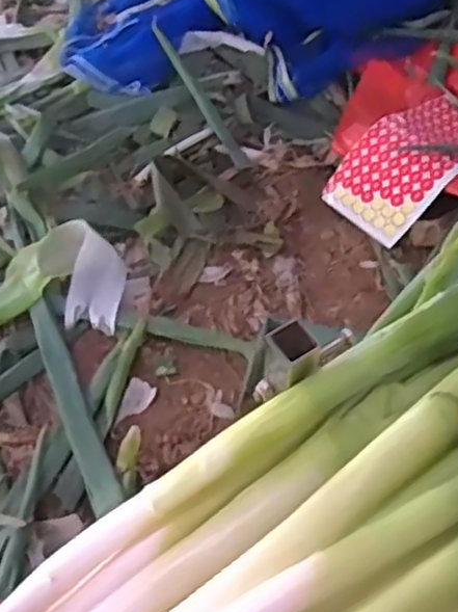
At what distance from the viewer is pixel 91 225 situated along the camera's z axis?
101.3cm

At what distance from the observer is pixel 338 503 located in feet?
1.40

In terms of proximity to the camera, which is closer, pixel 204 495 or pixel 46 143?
pixel 204 495

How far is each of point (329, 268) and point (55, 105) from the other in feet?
1.66

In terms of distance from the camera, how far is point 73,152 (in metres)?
1.08

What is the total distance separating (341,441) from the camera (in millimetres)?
451

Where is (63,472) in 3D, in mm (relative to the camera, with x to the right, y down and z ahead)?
(-189, 189, 836)

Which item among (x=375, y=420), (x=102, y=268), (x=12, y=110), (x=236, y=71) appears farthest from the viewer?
(x=236, y=71)

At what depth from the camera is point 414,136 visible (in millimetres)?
1076

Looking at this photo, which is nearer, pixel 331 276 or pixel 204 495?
pixel 204 495

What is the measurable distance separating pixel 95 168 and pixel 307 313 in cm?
39.4

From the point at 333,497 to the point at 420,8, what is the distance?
1.11 meters

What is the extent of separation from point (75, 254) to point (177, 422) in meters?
0.28

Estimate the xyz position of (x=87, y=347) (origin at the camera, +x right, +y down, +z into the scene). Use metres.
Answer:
(-0.184, 0.053, 0.941)

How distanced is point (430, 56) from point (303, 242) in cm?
47.7

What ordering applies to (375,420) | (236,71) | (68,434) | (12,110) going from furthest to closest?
(236,71) > (12,110) > (68,434) > (375,420)

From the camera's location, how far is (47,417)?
882 millimetres

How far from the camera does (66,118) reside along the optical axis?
1.10m

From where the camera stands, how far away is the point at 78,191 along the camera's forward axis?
1.04 m

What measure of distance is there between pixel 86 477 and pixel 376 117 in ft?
2.31

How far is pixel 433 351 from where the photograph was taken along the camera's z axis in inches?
17.64

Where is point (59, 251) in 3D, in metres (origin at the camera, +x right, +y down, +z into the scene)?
(-0.229, -0.074, 0.971)

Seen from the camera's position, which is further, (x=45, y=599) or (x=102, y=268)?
(x=102, y=268)
